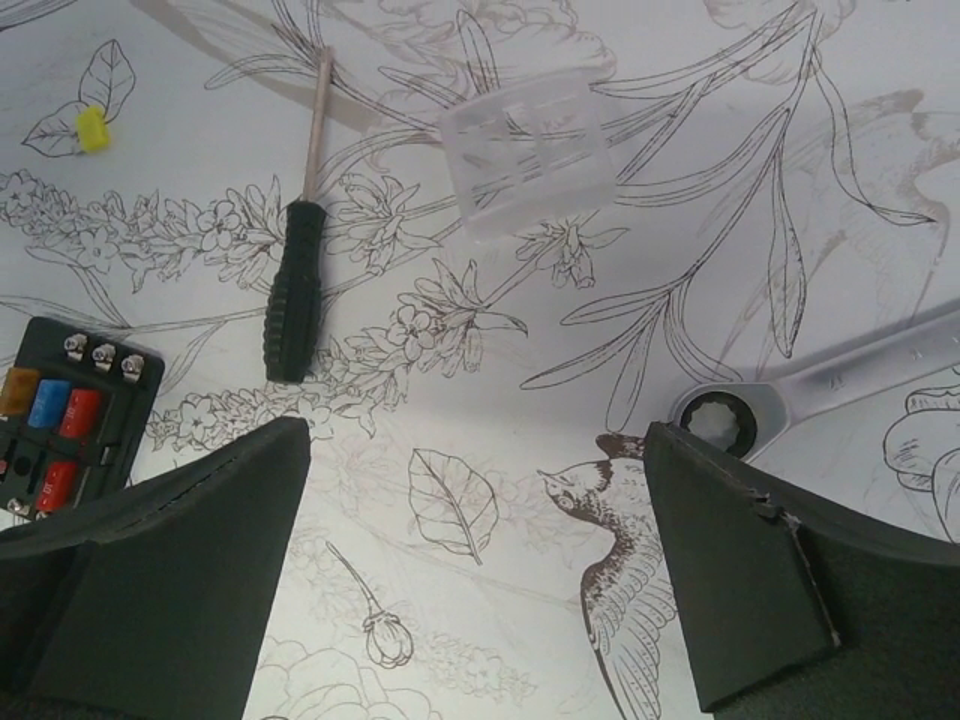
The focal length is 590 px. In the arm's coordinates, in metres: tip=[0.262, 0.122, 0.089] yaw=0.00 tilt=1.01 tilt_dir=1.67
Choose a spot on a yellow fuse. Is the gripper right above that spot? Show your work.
Yellow fuse: at (92, 126)
Going straight down, the gripper lands at: (505, 435)
Error right in the picture: about -0.191 m
Error up in the picture: about 0.143 m
Picture right, in the arm's axes = (cos(yaw), sin(yaw)) = (cos(0.00), sin(0.00)) = (1.000, 0.000)
Picture up, in the arm's axes = (-sin(yaw), cos(yaw)) = (0.000, 1.000)
Move = error right * picture right + error up * picture up = -0.191 * (1.000, 0.000) + 0.143 * (0.000, 1.000) = (-0.191, 0.143) m
Target = tip + move = (0.262, 0.122) + (-0.191, 0.143) = (0.071, 0.265) m
Distance to move = sqrt((-0.191)^2 + 0.143^2) = 0.239 m
Lined up (within 0.02 m)? 0.239 >= 0.02, so no
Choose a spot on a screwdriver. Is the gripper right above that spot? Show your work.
Screwdriver: at (291, 326)
Going straight down, the gripper lands at: (505, 435)
Error right in the picture: about -0.082 m
Error up in the picture: about 0.043 m
Picture right, in the arm's axes = (cos(yaw), sin(yaw)) = (cos(0.00), sin(0.00)) = (1.000, 0.000)
Picture up, in the arm's axes = (-sin(yaw), cos(yaw)) = (0.000, 1.000)
Move = error right * picture right + error up * picture up = -0.082 * (1.000, 0.000) + 0.043 * (0.000, 1.000) = (-0.082, 0.043) m
Target = tip + move = (0.262, 0.122) + (-0.082, 0.043) = (0.180, 0.165) m
Distance to move = sqrt((-0.082)^2 + 0.043^2) = 0.093 m
Lined up (within 0.02 m)? 0.093 >= 0.02, so no
